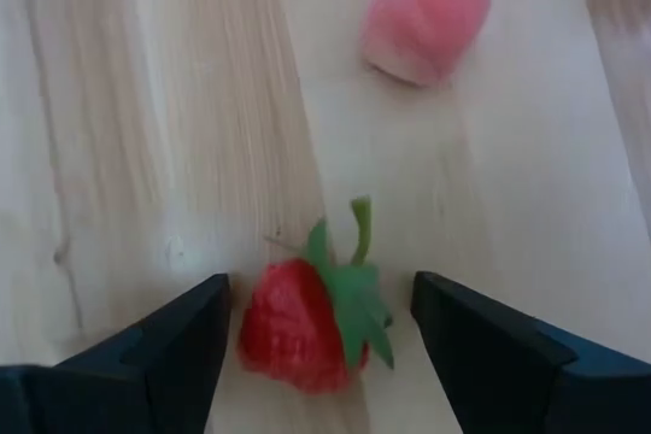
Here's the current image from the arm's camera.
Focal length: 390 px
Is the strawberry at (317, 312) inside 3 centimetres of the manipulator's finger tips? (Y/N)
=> Y
